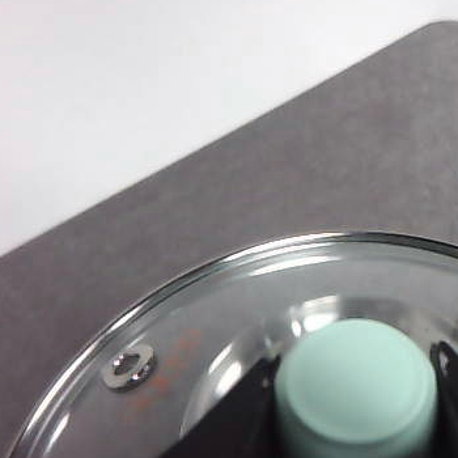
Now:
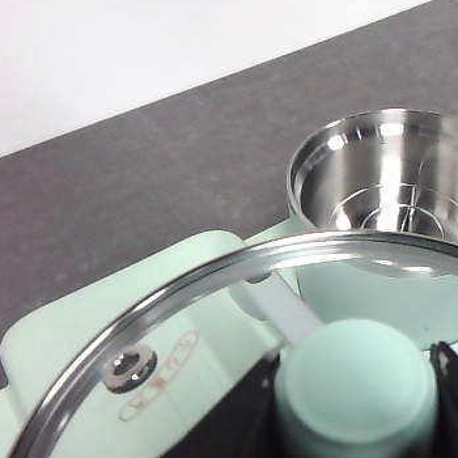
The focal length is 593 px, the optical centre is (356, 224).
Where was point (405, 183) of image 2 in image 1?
hidden
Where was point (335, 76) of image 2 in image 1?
[242, 184]
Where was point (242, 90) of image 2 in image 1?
[127, 219]
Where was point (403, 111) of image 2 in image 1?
[336, 299]
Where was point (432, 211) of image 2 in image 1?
hidden
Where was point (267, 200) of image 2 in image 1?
hidden
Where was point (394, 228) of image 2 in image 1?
out of view
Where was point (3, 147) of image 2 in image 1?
out of view
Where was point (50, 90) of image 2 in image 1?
out of view
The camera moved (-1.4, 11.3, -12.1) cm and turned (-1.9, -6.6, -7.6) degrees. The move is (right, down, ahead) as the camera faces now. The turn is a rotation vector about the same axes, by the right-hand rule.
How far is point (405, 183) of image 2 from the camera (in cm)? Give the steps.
Same point in image 1: hidden, so can't triangulate
Depth ≈ 45.8 cm
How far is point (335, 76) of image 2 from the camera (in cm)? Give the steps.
Same point in image 1: (242, 184)
Lens distortion: small
Without the rotation = (242, 184) rotated by (1.9, 6.6, 7.6) degrees = (319, 155)
Shift in y = 155 - 76 = 79 px
Pixels from centre = 155 - 224 = -69 px
Depth = (focal length * move down - pixels from centre * move ahead) / shift = (593 * 11.3 - (-69) * (-12.1)) / 79 = (6700.9 - 834.9) / 79 = 5866 / 79 = 74.3 cm
